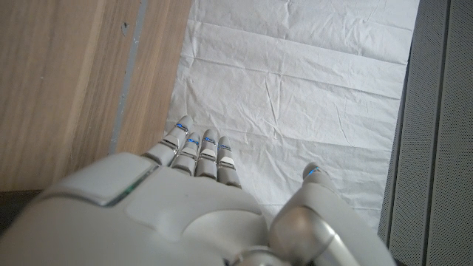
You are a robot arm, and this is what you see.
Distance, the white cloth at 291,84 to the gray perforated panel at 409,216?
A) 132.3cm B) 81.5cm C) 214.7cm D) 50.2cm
A)

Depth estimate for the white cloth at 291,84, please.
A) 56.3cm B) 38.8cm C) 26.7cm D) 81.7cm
A)

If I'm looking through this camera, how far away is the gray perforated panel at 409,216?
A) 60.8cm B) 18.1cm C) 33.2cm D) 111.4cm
D)

